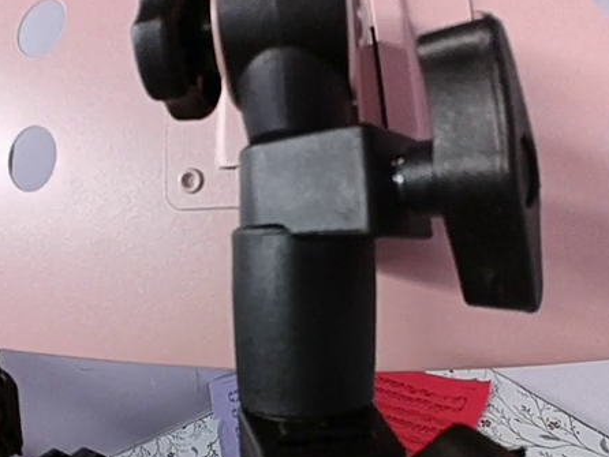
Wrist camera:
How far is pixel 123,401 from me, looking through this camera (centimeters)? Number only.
69.0
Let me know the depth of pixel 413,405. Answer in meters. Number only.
0.615
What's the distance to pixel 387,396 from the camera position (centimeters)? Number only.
64.8
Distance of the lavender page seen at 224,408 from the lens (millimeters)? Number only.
692
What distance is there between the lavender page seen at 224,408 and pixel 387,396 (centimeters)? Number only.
25.6
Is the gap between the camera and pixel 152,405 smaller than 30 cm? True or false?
False
